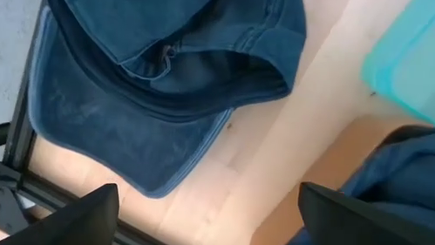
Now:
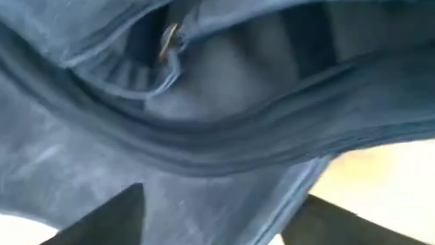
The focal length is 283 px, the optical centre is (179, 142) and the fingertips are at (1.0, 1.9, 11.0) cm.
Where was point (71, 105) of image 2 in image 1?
[111, 83]
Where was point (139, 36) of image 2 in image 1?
[151, 50]
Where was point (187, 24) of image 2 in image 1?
[176, 46]
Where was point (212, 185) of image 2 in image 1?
[185, 126]
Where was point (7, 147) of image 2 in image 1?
[72, 105]
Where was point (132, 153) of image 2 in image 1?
[141, 110]
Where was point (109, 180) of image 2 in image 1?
[127, 125]
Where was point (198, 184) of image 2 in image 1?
[178, 126]
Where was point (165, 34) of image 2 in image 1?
[164, 49]
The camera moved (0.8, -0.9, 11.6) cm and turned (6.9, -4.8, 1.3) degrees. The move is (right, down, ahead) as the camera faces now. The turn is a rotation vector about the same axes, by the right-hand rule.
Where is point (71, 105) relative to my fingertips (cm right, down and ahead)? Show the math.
Match in image 1: (111, 83)
Lens distortion: small
Corrected for the turn = (111, 83) rotated by (-6.9, 4.8, -1.3) degrees = (136, 120)
Shift in x = 136 − 71 = 65 px
Pixels from centre = 136 − 179 = -43 px
Depth = (focal length × move right − pixels from centre × move ahead) ÷ shift = (283 × 0.8 − (-43) × 11.6) ÷ 65 = (226.4 − (-498.8)) ÷ 65 = 725.2 ÷ 65 = 11.2 cm
Right of the camera = (x − centre x) × depth ÷ focal length = (71 − 179) × 11.2 ÷ 283 = -4.3 cm
Down from the camera = (y − centre y) × depth ÷ focal length = (105 − 142) × 11.2 ÷ 283 = -1.5 cm
Offset = (right, down, depth) − fingertips = (-4.3, -1.5, 11.2) − (1.0, 1.9, 11.0) = (-5.3, -3.4, 0.2) cm
If I closed now, would that point be between the fingertips? no
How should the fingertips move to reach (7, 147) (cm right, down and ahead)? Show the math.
Match in image 1: (72, 105)
Lens distortion: small
Corrected for the turn = (72, 105) rotated by (-6.9, 4.8, -1.3) degrees = (99, 142)
Shift in x = 99 − 7 = 92 px
Pixels from centre = 99 − 179 = -80 px
Depth = (focal length × move right − pixels from centre × move ahead) ÷ shift = (283 × 0.8 − (-80) × 11.6) ÷ 92 = (226.4 − (-928)) ÷ 92 = 1154.4 ÷ 92 = 12.5 cm
Right of the camera = (x − centre x) × depth ÷ focal length = (7 − 179) × 12.5 ÷ 283 = -7.6 cm
Down from the camera = (y − centre y) × depth ÷ focal length = (147 − 142) × 12.5 ÷ 283 = 0.2 cm
Offset = (right, down, depth) − fingertips = (-7.6, 0.2, 12.5) − (1.0, 1.9, 11.0) = (-8.6, -1.7, 1.5) cm
If I closed now, would that point be between the fingertips? no
